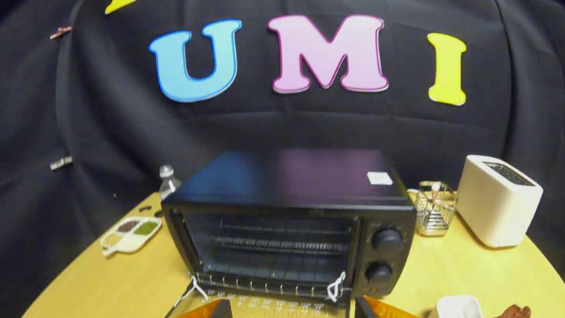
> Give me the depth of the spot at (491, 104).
~69.3 cm
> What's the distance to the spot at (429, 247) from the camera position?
~40.6 cm
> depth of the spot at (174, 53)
~72.1 cm
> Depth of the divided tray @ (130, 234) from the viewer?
~50.9 cm
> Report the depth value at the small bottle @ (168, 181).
~45.2 cm
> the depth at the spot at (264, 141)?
~80.3 cm
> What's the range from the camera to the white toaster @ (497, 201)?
~35.0 cm
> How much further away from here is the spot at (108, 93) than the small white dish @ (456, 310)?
~51.3 cm
